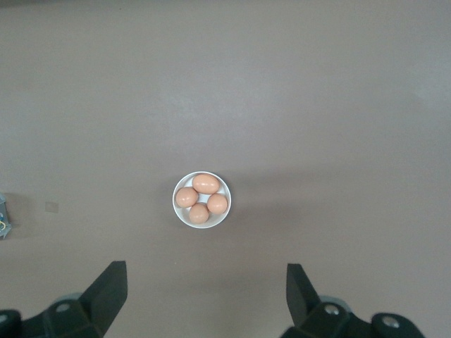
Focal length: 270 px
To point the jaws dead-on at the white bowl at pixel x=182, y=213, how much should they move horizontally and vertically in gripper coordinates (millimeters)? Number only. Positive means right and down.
(-79, 76)
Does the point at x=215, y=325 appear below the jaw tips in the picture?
yes
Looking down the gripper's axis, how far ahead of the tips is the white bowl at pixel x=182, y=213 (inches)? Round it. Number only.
16
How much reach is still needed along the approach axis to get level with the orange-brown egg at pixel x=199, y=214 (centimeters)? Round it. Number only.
38
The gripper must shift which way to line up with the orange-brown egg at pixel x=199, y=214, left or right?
left
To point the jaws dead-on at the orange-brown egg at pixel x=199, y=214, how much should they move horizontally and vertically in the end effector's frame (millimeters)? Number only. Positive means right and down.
(-41, 74)
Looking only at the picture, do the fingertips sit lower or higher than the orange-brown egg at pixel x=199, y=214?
lower
